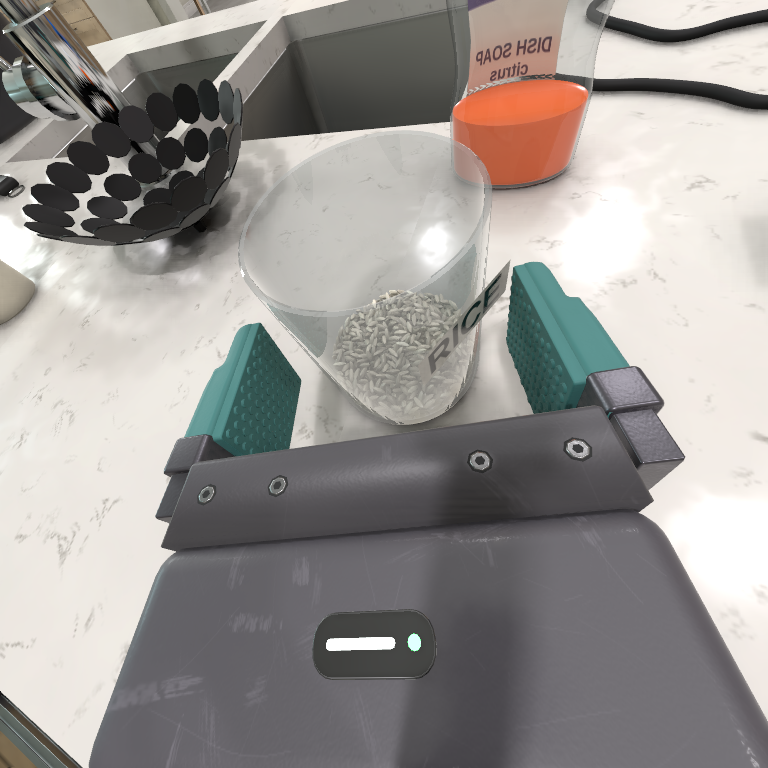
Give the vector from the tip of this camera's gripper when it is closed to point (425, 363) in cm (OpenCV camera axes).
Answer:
(1.1, 1.5, -2.9)

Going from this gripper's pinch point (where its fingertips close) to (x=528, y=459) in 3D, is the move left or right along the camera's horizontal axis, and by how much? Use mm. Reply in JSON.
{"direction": "right", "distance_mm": 25}

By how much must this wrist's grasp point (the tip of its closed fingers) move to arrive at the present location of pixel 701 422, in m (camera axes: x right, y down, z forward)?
(0.141, 0.039, 0.011)

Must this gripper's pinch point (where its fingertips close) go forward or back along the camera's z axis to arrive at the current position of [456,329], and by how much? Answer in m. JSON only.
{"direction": "back", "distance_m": 0.025}

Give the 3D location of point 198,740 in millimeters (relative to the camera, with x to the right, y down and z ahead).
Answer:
(-27, 52, 45)

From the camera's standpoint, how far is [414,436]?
2.68 inches

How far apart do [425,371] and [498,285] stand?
4.2 centimetres

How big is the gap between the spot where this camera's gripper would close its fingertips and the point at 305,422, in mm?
87

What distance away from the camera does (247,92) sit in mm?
487

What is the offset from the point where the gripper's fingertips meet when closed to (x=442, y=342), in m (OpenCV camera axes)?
(0.017, 0.008, -0.028)

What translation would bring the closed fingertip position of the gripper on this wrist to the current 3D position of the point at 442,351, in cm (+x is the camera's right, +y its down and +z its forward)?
(1.8, 1.0, -2.4)

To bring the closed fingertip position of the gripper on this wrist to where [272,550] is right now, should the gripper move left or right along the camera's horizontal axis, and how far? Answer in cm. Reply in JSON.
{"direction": "left", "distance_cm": 2.4}

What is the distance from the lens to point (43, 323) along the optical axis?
295 millimetres

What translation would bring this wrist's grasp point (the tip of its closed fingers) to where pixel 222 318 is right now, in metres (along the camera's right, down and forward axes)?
(-0.127, -0.029, 0.112)

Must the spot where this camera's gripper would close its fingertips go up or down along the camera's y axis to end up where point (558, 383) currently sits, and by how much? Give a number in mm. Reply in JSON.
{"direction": "down", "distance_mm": 21}

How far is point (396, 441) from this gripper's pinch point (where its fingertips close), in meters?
0.070

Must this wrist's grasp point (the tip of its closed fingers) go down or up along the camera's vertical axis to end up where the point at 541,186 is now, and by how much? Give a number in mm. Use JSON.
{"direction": "up", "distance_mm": 120}

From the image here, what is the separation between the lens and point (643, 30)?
267 millimetres
